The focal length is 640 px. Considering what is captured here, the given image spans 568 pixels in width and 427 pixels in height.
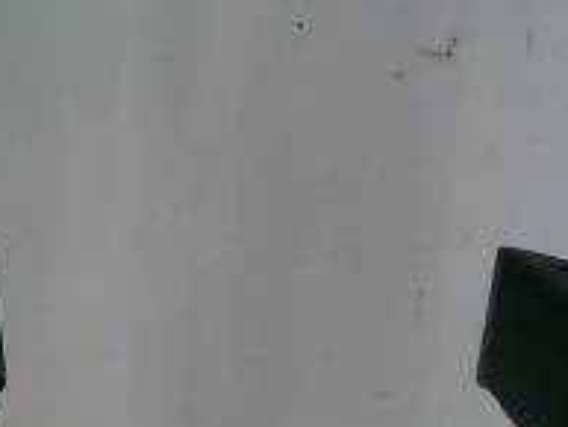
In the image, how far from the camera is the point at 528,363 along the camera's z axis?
3.83 inches

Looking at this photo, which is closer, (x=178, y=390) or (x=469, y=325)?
(x=178, y=390)

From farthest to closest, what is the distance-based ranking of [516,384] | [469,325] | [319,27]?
[469,325] > [319,27] > [516,384]

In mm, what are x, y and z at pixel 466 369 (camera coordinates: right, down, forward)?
(74, 64, 274)

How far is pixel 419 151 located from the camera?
254 mm

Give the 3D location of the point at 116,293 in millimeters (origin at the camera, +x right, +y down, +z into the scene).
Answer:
(-63, 30, 233)

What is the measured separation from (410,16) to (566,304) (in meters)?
0.177

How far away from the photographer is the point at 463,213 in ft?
0.861

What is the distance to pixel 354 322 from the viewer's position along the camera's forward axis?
0.258 metres

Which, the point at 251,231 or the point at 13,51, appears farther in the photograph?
the point at 251,231

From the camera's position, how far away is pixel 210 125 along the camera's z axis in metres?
0.233

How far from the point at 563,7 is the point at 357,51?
8.0 cm

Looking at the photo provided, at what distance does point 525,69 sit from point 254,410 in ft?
0.547

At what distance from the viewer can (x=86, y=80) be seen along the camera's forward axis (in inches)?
8.67

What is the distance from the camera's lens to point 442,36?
0.249 m

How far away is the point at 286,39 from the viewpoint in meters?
0.235

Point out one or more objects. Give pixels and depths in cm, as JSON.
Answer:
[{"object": "white sheet", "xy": [225, 119], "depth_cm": 23.4}]

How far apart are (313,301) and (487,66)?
10.9 centimetres
